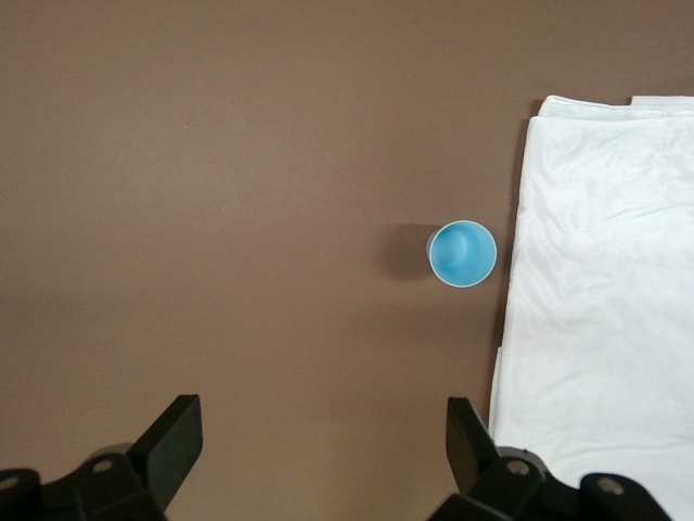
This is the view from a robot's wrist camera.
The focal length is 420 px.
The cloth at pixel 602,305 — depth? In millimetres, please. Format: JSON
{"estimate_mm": 561}

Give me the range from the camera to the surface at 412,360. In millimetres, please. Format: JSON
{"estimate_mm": 582}

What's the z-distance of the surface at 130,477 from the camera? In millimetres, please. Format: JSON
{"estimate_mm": 101}

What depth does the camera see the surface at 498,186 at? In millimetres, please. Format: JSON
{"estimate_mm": 550}

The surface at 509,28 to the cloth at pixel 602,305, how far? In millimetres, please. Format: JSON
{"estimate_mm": 380}

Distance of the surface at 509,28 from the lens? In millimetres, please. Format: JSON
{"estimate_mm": 524}

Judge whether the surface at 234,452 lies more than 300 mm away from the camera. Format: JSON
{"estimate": true}

